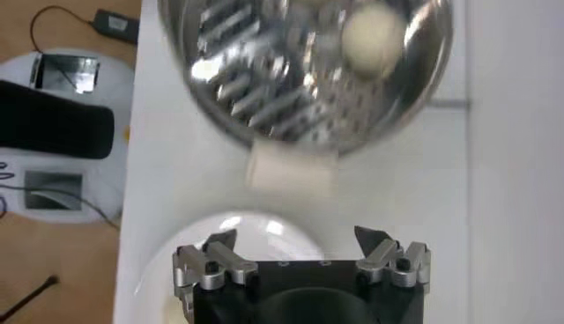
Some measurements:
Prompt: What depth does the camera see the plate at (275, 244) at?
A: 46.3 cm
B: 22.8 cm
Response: A

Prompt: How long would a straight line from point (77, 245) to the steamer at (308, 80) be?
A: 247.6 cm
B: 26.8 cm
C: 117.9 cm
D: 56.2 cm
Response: C

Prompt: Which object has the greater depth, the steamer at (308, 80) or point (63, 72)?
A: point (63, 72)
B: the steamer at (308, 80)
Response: A

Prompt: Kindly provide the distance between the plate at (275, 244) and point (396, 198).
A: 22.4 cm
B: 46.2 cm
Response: A

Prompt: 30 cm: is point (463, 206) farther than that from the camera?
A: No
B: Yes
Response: B

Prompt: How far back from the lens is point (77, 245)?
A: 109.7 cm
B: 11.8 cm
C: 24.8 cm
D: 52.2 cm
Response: A

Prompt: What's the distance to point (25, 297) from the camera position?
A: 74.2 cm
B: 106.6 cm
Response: B

